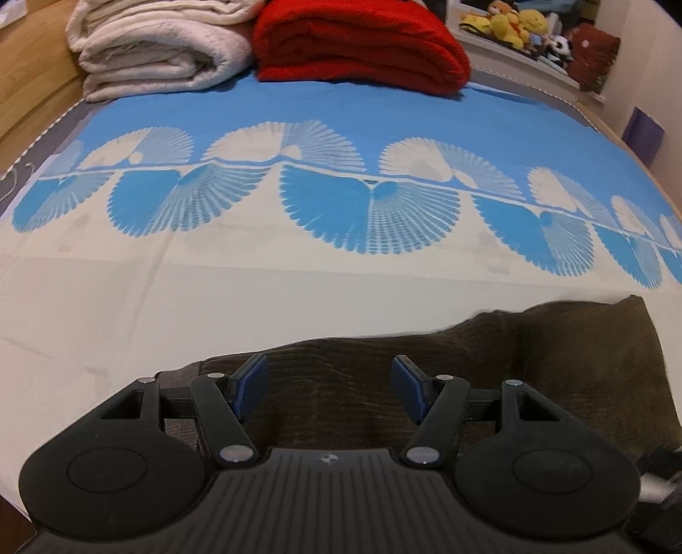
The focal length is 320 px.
- Can you measure the spot at (149, 292) to the spot at (301, 296), in cm?
- 17.5 cm
- What's the camera's distance to the spot at (282, 40), in cm?
- 58.3 cm
- How much more remote from the camera is the spot at (541, 210) than the spot at (149, 292), in cm?
- 15.3 cm
- depth check: the spot at (550, 238) beyond the spot at (105, 415)? (Y/N)
- Y
- Guess how far the spot at (341, 50) is from the lens. Give it in cm.
- 61.7 cm
